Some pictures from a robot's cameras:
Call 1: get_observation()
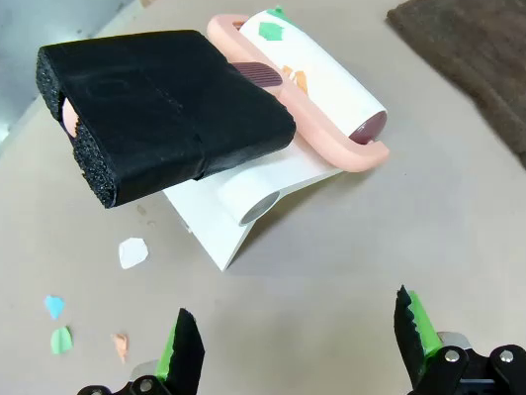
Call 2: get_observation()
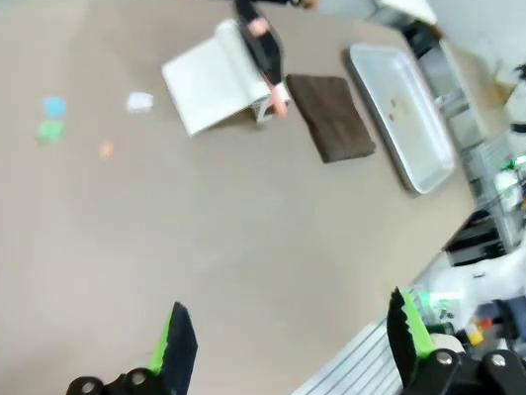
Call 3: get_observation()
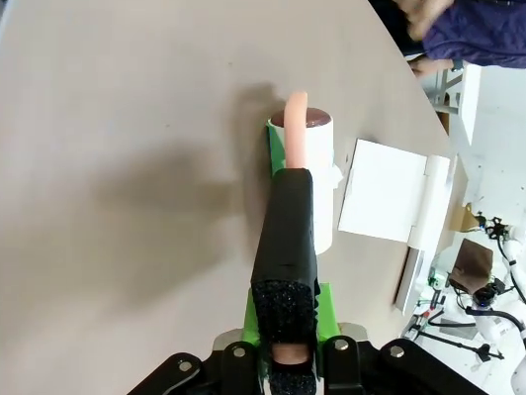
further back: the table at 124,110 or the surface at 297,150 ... the surface at 297,150
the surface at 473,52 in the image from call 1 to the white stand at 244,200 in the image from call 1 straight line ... 217 mm
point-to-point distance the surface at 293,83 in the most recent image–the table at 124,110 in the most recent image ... 140 mm
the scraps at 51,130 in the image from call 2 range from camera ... 330 mm
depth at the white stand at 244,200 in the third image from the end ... 155 mm
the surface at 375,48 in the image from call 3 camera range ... 366 mm
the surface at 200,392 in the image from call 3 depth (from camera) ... 94 mm
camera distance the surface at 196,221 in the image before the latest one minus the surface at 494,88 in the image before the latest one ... -1779 mm
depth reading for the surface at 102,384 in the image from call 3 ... 174 mm
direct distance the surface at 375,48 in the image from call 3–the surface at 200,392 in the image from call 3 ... 382 mm
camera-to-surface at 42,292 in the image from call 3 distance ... 139 mm
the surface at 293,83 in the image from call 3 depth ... 258 mm
